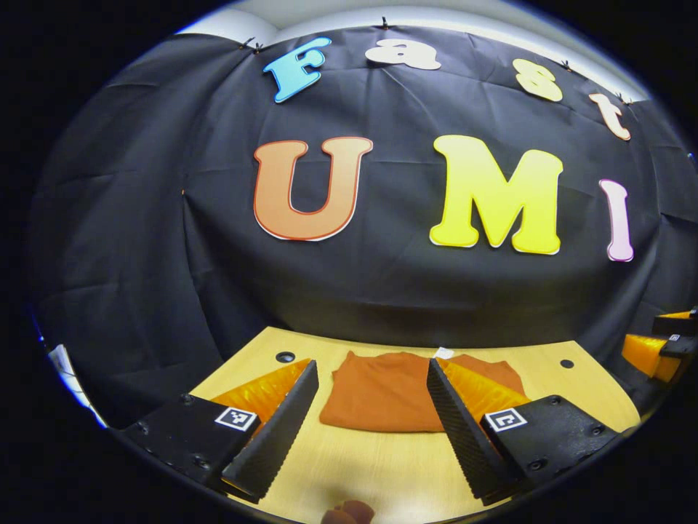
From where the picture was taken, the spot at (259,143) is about forty-eight centimetres away.
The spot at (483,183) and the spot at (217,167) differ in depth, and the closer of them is the spot at (483,183).
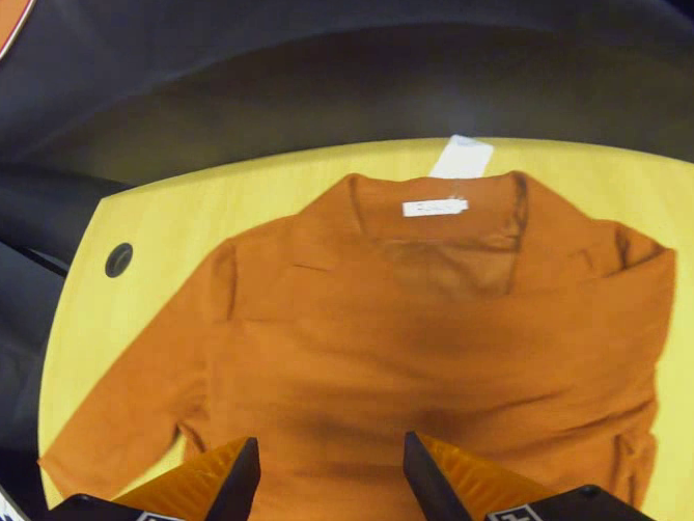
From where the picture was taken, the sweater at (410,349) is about twenty-three centimetres away.
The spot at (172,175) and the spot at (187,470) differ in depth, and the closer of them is the spot at (187,470).
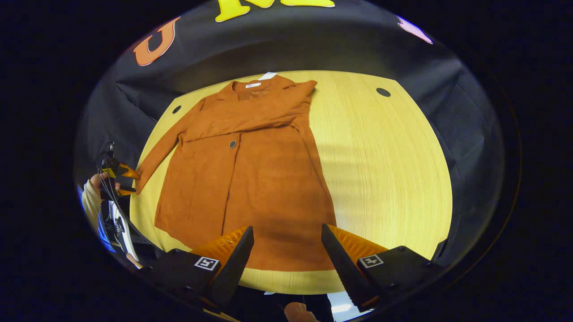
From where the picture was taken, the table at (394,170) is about twenty-five centimetres away.
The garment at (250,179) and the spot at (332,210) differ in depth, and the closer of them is the spot at (332,210).
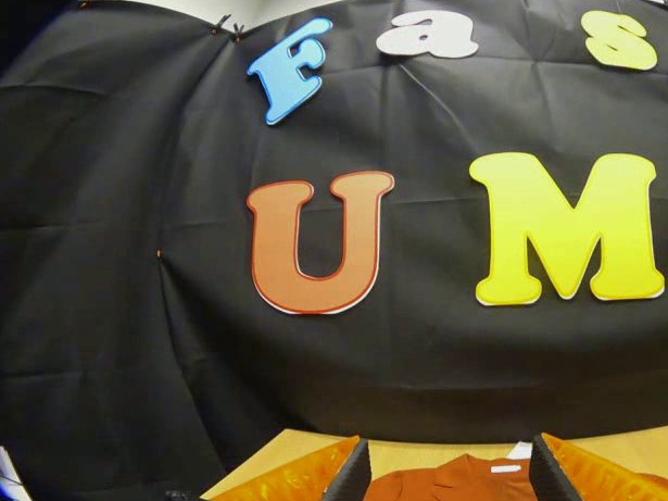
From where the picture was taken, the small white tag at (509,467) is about forty-one centimetres away.
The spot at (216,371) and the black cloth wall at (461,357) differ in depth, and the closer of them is the black cloth wall at (461,357).
